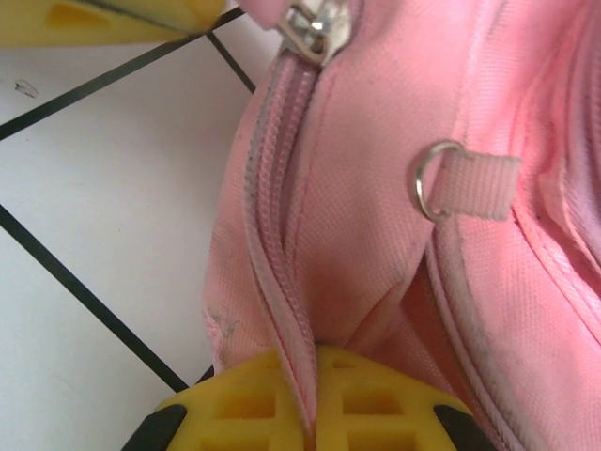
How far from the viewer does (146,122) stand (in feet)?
0.437

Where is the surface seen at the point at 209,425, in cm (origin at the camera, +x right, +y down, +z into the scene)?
(-1.4, 3.1, 5.8)

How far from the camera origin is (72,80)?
0.404 ft

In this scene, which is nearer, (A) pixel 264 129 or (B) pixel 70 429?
(A) pixel 264 129

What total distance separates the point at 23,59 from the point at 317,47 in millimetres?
102

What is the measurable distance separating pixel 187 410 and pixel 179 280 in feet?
0.238

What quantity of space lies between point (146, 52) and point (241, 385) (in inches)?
4.98

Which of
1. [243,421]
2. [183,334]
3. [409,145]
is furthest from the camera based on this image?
[183,334]

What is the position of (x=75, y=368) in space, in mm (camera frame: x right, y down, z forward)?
(-67, 42, 110)

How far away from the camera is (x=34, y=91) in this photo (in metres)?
0.117

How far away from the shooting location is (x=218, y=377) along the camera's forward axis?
0.073 metres

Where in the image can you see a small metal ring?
(435, 180)

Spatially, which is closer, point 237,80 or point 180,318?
point 180,318

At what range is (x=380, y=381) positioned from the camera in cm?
7.0

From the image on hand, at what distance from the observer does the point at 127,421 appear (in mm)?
114

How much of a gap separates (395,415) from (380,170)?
4.8 cm

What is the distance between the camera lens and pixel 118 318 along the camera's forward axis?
0.118 metres

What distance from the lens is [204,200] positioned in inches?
5.47
